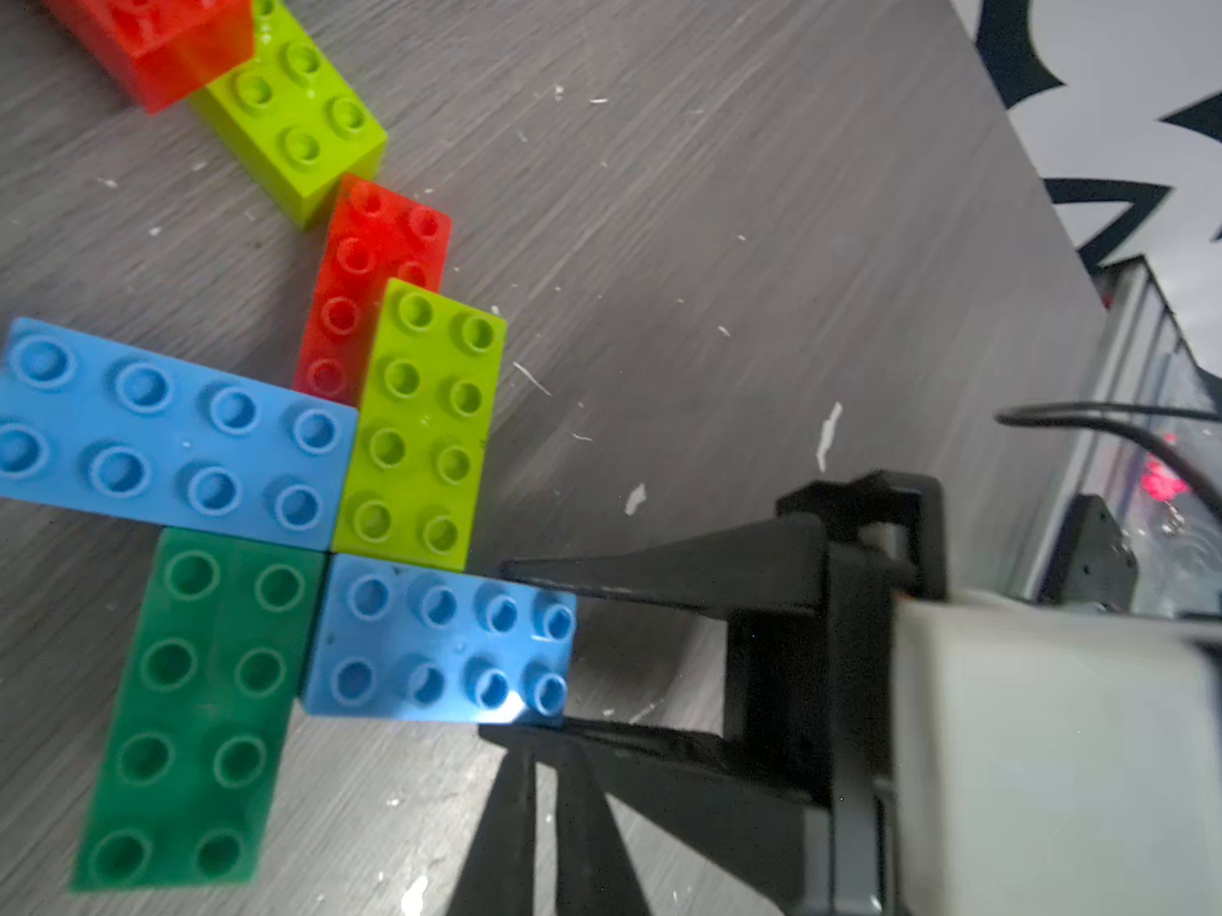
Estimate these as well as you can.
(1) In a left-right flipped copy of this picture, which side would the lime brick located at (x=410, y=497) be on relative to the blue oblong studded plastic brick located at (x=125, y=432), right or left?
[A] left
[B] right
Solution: A
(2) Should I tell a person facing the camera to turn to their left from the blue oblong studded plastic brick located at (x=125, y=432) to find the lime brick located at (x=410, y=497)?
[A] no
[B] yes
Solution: B
